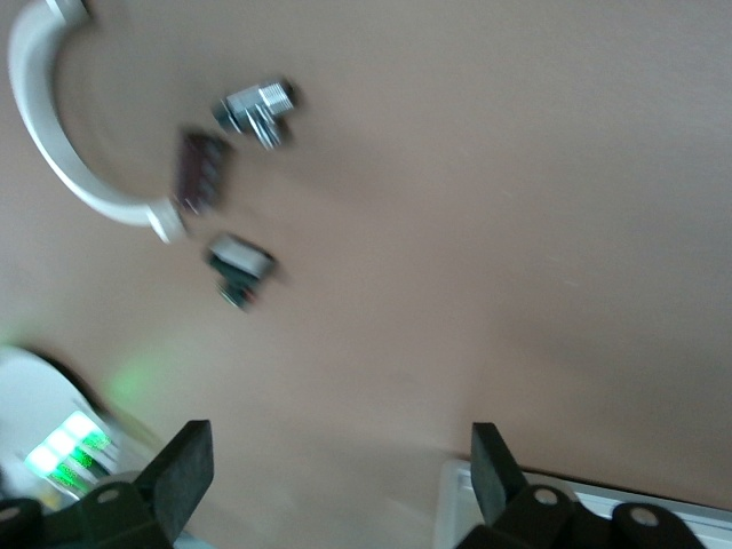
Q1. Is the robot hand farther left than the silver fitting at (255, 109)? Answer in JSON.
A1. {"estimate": false}

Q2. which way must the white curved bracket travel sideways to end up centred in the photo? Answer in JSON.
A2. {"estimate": "right"}

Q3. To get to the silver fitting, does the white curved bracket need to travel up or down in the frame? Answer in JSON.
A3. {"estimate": "down"}

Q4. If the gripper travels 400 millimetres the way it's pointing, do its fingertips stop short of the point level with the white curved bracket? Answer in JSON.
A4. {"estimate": false}

